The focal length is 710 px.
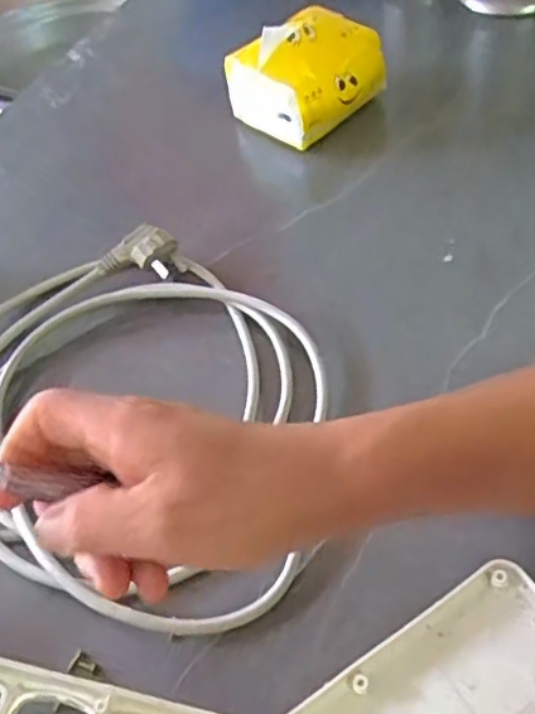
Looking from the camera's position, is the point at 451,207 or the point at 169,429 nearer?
the point at 169,429

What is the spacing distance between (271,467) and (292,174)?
37.3 cm

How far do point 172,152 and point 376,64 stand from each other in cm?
19.9

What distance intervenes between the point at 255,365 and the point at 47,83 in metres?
0.43

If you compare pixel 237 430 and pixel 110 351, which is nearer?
pixel 237 430

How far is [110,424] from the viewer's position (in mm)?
279

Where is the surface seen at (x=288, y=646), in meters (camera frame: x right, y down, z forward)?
(0.010, 0.137, 0.350)

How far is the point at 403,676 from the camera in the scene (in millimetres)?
334

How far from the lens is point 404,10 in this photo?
755 mm

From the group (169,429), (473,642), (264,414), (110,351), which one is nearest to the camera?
(169,429)

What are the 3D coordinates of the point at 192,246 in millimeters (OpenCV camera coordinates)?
(-57, -84, 540)

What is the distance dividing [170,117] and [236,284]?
24.4 centimetres

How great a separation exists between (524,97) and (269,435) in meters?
0.51

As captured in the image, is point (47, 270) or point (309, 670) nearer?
point (309, 670)

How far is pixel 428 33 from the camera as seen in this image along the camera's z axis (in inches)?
29.35

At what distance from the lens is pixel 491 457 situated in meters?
0.29

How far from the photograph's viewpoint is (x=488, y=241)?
494mm

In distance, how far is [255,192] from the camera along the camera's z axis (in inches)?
22.83

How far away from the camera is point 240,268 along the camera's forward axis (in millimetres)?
513

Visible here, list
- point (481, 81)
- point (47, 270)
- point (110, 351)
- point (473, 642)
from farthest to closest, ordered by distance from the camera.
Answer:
point (481, 81) → point (47, 270) → point (110, 351) → point (473, 642)

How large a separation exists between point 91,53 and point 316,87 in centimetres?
31.5

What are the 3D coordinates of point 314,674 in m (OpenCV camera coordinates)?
(0.022, 0.146, 0.341)

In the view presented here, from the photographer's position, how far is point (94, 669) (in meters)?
0.36
